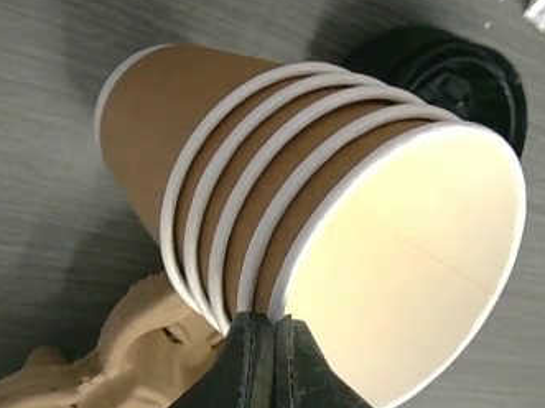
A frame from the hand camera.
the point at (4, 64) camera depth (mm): 272
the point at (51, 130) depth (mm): 291
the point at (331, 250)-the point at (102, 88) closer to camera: point at (331, 250)
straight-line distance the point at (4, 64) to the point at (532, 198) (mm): 316
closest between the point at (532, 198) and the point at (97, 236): point at (97, 236)
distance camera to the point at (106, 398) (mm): 299
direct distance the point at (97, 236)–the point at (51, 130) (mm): 59
